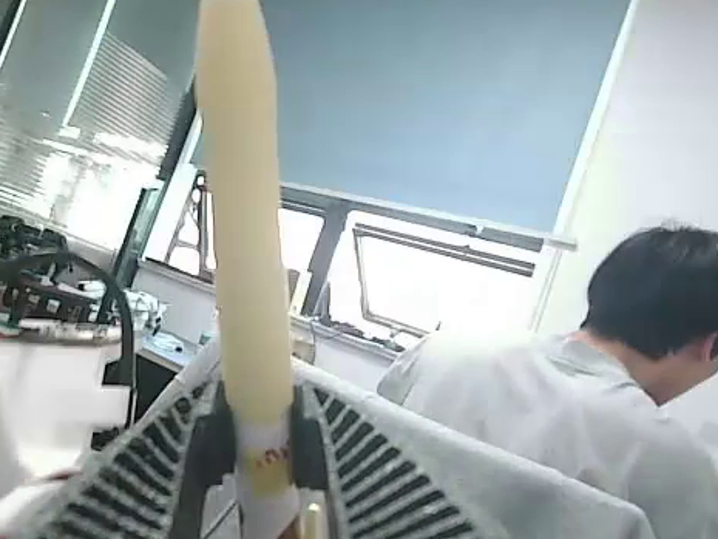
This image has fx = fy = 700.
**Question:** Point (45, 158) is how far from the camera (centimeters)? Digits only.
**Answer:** 277.4

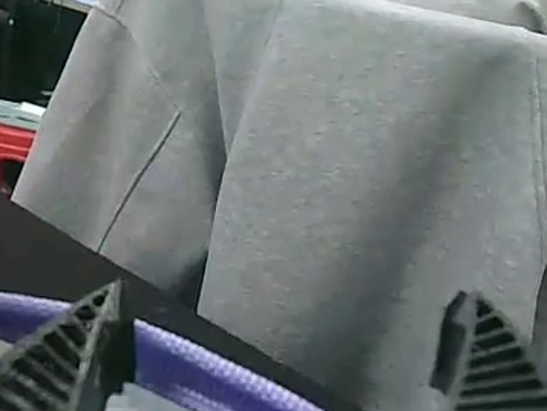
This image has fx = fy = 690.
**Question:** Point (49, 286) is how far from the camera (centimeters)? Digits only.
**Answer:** 45.9

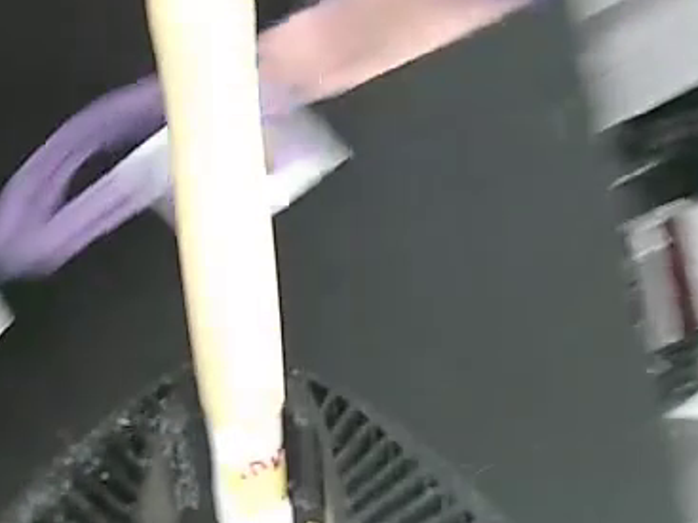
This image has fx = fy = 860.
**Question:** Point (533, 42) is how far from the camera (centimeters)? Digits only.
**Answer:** 40.5

